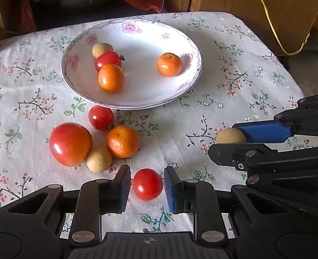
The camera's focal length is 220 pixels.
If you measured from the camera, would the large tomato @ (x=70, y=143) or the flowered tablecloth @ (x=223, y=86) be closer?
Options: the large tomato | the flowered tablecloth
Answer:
the large tomato
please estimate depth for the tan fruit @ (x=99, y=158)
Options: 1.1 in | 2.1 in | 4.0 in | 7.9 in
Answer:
7.9 in
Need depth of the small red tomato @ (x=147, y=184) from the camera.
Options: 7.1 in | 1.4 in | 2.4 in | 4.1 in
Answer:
7.1 in
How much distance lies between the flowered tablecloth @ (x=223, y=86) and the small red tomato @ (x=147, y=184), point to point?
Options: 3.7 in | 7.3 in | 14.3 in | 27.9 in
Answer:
7.3 in
